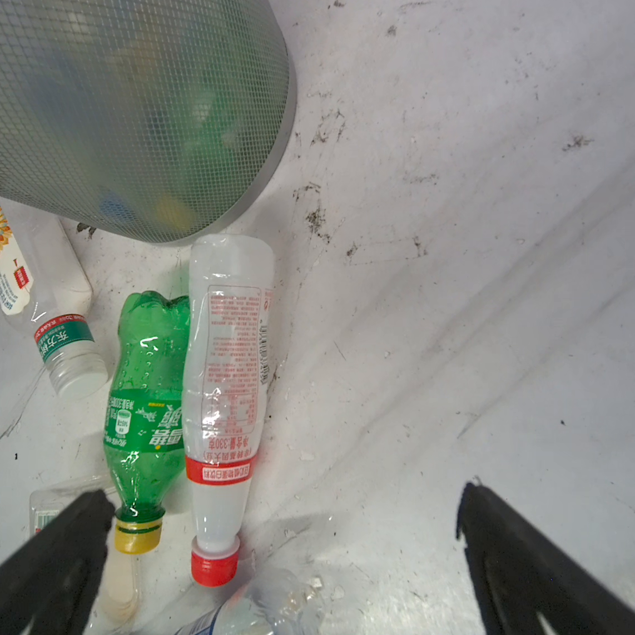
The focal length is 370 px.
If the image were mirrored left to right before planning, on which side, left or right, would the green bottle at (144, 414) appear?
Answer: right
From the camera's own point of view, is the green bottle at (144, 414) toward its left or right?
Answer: left
